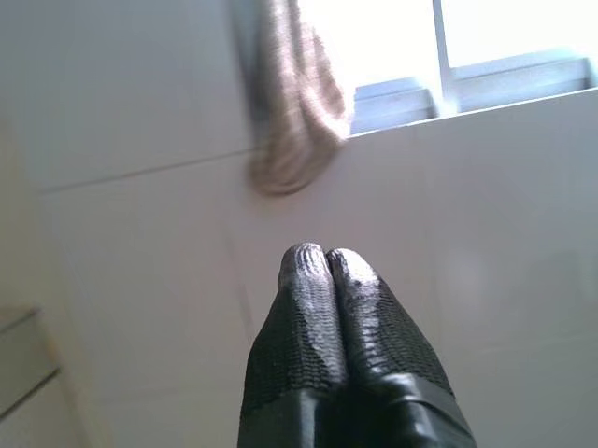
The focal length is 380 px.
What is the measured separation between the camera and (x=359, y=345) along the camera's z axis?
6.1 centimetres

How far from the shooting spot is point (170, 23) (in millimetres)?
379

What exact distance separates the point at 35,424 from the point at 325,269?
0.422 meters

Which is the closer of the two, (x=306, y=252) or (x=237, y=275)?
(x=306, y=252)

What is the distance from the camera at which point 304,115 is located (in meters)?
0.358

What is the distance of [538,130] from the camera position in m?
0.380

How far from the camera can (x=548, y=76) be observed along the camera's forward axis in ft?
1.437

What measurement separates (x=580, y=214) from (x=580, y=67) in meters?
0.179

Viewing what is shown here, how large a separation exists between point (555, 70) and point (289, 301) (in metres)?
0.512

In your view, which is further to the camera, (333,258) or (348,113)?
(348,113)

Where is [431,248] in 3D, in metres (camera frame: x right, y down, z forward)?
(0.137, 0.025, 0.400)

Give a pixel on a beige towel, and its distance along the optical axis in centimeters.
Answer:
[293,112], 36.3 centimeters

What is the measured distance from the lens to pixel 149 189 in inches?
15.81

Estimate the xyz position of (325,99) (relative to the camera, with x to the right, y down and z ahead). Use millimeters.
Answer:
(24, -126, 378)

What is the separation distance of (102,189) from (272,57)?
0.227m

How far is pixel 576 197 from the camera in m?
0.389

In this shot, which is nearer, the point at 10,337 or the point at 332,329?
the point at 332,329

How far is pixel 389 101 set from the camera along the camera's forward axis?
1.488 ft
